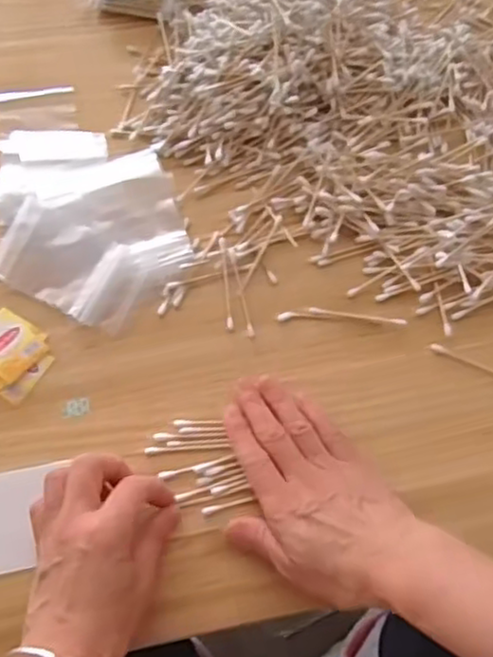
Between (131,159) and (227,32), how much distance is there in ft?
0.435

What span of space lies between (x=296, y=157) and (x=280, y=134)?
0.023m

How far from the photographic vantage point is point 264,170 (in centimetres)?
55.2

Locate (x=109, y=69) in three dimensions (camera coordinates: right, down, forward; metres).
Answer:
(-0.125, -0.236, 0.608)

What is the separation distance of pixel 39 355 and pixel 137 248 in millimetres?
106

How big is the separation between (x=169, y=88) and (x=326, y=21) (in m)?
0.141

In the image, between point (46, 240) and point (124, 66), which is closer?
point (46, 240)

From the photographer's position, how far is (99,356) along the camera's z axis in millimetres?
499

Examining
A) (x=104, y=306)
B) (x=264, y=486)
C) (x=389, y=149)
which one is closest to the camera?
(x=264, y=486)

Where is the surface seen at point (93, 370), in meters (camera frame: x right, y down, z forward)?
(-0.111, 0.029, 0.498)

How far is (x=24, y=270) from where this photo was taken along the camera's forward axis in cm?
51.2

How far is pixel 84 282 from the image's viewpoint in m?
0.509

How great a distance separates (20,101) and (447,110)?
14.18 inches

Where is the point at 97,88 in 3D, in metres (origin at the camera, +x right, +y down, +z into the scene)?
(-0.135, -0.217, 0.603)

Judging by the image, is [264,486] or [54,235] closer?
[264,486]

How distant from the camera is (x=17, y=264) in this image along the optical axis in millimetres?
513

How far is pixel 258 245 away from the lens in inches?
20.69

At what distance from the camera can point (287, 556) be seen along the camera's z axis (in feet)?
1.391

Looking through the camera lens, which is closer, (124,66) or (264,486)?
(264,486)

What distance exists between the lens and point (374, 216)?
52.8 centimetres

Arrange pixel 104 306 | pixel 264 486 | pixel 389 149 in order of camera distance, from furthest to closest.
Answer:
pixel 389 149 > pixel 104 306 > pixel 264 486

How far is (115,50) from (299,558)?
0.463 meters

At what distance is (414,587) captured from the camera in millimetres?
381
